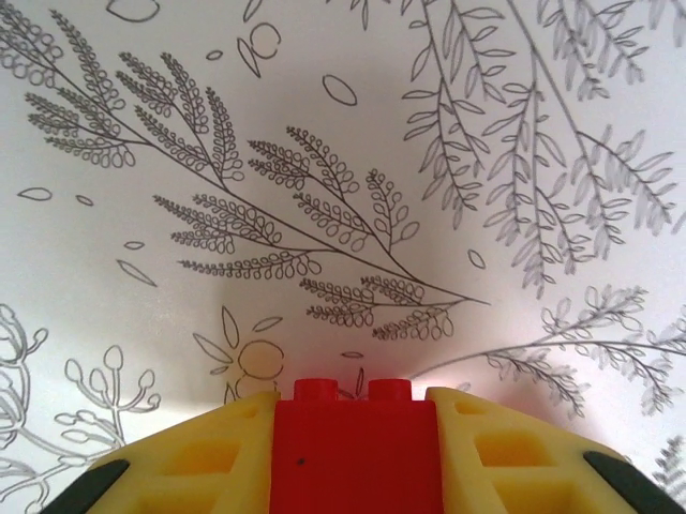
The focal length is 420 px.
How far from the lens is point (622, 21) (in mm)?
84

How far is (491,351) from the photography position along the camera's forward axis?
0.337ft

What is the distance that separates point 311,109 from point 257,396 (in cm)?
5.9

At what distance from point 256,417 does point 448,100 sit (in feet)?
0.239

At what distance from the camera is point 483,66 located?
8.4cm

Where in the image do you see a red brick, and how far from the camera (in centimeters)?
(354,462), 7.7 centimeters

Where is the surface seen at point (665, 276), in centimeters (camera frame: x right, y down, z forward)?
(7.9, 0.5, 10.2)

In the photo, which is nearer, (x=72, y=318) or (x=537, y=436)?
(x=537, y=436)

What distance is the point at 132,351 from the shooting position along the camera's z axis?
0.305 ft

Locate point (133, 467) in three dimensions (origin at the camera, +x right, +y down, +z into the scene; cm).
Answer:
(-3.2, 3.1, 6.2)

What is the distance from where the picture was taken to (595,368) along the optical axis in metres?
0.107

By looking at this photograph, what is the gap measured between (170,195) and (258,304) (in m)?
0.029

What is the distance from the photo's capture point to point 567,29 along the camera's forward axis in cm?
8.3

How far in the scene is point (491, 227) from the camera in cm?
9.3

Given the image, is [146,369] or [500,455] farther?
[146,369]

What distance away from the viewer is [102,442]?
0.099 meters

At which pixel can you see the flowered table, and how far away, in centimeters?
(354, 161), 8.6 centimeters

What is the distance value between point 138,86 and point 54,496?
100 mm
